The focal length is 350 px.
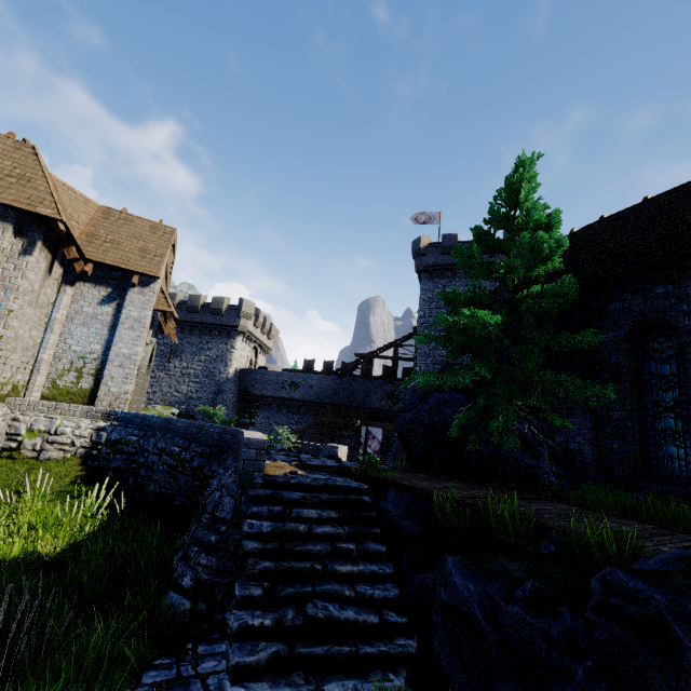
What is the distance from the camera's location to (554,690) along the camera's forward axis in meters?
2.84

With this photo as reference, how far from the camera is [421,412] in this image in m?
10.0

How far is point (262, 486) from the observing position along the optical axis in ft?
20.1

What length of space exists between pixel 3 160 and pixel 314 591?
594 inches

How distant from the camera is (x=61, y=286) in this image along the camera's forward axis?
12633mm

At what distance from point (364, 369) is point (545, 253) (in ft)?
82.9

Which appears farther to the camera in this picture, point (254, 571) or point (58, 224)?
point (58, 224)

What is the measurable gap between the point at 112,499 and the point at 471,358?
11035 mm

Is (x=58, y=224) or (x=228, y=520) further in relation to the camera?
(x=58, y=224)

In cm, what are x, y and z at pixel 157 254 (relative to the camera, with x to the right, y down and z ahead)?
(-802, -388, 1471)

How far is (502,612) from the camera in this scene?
3332 millimetres

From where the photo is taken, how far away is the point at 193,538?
551 centimetres

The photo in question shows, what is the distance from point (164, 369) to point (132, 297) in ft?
76.3

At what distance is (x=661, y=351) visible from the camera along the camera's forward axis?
348 inches

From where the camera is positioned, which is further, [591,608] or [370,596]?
[370,596]

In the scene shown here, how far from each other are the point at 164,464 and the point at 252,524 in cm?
535

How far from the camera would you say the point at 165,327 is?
695 inches

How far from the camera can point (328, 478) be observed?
269 inches

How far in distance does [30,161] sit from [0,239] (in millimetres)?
3484

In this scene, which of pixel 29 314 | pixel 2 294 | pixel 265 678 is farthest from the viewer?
pixel 29 314

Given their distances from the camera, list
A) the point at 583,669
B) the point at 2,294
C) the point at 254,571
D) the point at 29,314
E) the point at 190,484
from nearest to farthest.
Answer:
the point at 583,669 → the point at 254,571 → the point at 190,484 → the point at 2,294 → the point at 29,314

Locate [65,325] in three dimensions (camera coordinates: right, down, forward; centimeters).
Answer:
(-1034, -74, 1275)

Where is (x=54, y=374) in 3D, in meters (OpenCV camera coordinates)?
(-10.44, 1.03, 12.40)
